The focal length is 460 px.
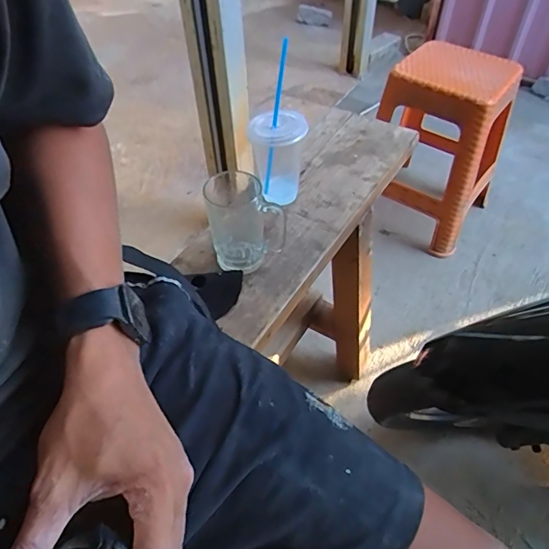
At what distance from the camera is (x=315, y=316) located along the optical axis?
3.358ft

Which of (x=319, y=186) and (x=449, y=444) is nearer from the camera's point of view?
(x=319, y=186)

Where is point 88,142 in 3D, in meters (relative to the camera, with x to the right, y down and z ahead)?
(-0.146, -0.104, 0.365)

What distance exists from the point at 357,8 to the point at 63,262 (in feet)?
6.380

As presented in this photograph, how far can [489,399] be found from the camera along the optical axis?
60.3cm

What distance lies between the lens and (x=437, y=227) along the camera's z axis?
128.9cm

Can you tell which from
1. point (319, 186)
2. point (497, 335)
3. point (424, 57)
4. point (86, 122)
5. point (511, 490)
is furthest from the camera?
point (424, 57)

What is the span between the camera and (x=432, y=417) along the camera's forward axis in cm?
91.9

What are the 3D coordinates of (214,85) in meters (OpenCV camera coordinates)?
(-0.137, -0.432, 1.047)

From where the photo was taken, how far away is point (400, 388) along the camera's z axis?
699 millimetres

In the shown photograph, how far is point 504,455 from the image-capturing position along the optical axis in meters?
0.926

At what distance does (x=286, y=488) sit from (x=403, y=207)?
1119mm

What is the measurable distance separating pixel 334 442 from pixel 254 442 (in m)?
0.068

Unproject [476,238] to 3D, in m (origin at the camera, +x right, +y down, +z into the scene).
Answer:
(0.627, -0.111, 1.393)

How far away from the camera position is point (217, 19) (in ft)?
3.015

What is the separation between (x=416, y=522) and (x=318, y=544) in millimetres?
80

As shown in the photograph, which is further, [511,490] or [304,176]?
[511,490]

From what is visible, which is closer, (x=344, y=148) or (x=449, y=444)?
(x=344, y=148)

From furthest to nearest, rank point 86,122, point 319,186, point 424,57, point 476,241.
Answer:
point 476,241 > point 424,57 > point 319,186 > point 86,122

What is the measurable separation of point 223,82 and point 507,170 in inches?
42.72

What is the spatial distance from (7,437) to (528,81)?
96.45 inches

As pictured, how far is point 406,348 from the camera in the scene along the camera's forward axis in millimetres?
1125

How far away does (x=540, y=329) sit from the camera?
1.995ft
